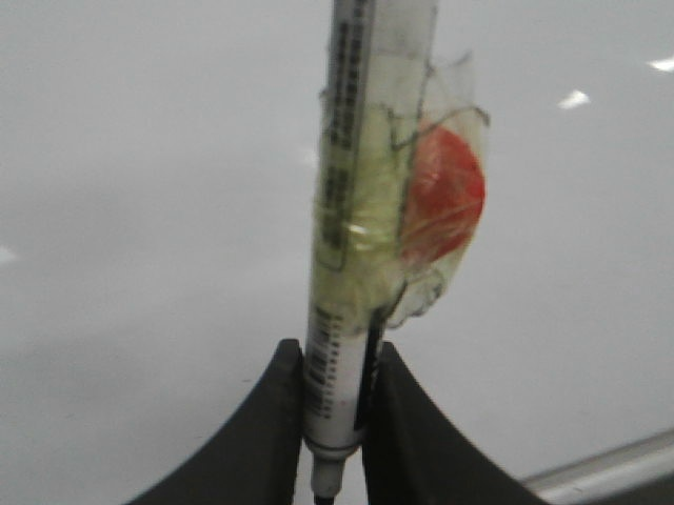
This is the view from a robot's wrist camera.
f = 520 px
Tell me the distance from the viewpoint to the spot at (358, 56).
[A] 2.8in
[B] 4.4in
A
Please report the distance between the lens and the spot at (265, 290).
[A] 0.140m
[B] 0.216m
B
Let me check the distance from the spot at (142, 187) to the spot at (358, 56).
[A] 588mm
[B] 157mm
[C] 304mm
B
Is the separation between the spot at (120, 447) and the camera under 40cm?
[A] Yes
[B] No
A
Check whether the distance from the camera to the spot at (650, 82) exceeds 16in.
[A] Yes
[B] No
B
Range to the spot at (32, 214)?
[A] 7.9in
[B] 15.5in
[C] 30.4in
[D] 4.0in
A
